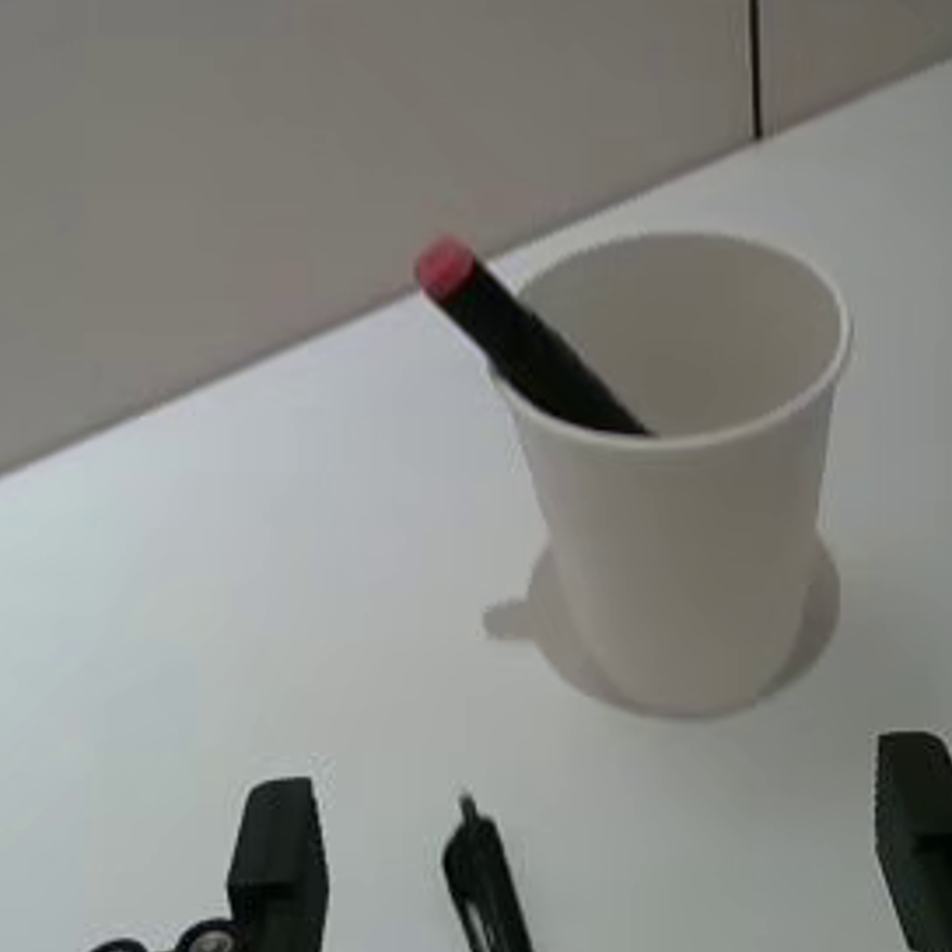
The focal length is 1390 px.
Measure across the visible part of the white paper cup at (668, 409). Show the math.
Actual size ≈ 13.1 cm
Endpoints: (624, 695), (696, 235)
Size in the image = sqrt((696 - 624)^2 + (695 - 235)^2) = 466 px
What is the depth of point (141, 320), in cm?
48.5
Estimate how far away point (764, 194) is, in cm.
58.1
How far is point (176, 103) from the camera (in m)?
0.46
